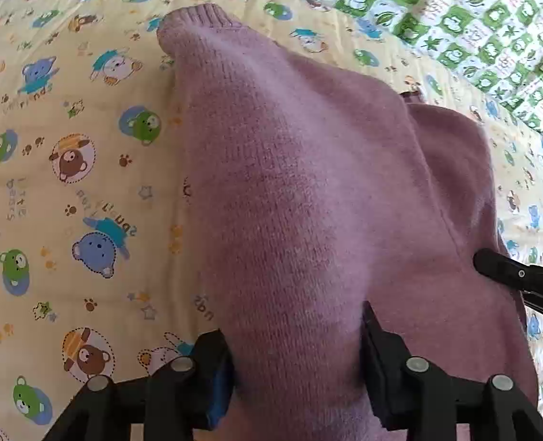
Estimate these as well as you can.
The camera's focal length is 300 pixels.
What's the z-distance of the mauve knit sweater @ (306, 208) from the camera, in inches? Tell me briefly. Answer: The camera is 3.8 inches from the mauve knit sweater @ (306, 208).
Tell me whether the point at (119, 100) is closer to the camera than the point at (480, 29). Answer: Yes.
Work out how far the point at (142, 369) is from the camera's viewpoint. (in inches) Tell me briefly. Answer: 5.0 inches or so.
